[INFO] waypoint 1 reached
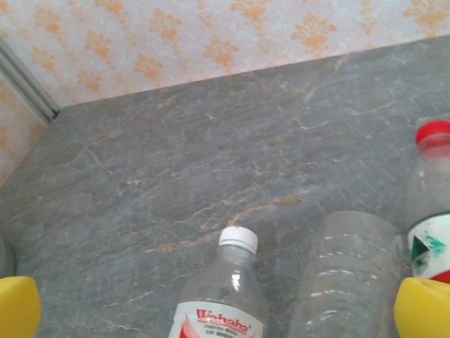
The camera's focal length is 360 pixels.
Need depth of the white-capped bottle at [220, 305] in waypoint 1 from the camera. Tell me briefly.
9.6 inches from the camera.
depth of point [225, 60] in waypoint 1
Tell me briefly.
Somewhere near 22.3 inches.
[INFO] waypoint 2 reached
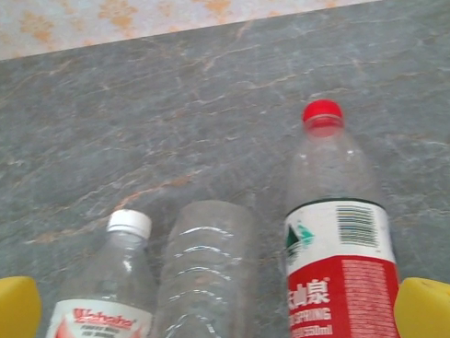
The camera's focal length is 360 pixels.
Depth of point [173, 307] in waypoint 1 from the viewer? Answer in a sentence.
Point [173, 307] in waypoint 1 sits about 12.9 inches away.
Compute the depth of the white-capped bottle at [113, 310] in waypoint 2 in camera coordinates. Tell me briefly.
8.6 inches from the camera.
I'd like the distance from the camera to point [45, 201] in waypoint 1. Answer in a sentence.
Its depth is about 20.5 inches.
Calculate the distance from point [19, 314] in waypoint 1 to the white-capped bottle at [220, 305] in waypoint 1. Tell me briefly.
Around 6.9 inches, point to point.
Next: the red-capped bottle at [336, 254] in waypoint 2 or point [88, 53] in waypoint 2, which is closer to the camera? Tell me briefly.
Closer: the red-capped bottle at [336, 254] in waypoint 2
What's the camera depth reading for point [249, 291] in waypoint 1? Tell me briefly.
About 10.2 inches from the camera.
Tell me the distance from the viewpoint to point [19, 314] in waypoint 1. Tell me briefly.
3.3 inches or so.
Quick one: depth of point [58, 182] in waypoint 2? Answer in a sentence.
Point [58, 182] in waypoint 2 sits about 14.8 inches away.
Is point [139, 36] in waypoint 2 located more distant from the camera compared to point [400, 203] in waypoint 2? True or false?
true
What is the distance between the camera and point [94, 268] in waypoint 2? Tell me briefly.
About 9.7 inches.
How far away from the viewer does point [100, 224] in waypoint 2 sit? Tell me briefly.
Depth: 13.1 inches.
